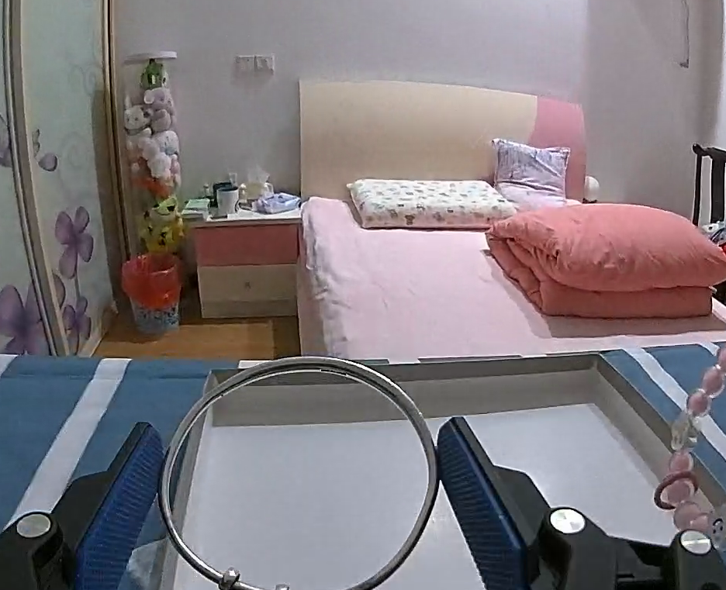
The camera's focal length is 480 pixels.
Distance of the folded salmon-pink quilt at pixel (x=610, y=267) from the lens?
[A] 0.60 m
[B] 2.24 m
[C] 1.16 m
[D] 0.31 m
[C]
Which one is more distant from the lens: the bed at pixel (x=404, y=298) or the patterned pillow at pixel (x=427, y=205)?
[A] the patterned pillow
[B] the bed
[A]
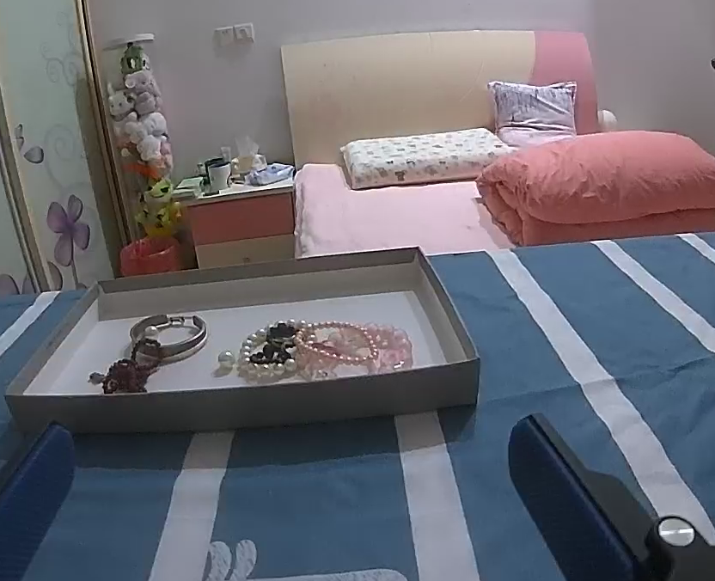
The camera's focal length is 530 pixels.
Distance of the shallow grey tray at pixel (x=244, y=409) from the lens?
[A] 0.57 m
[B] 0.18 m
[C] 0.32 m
[C]
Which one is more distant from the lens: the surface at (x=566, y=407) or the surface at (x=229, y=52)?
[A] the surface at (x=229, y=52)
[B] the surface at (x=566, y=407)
[A]
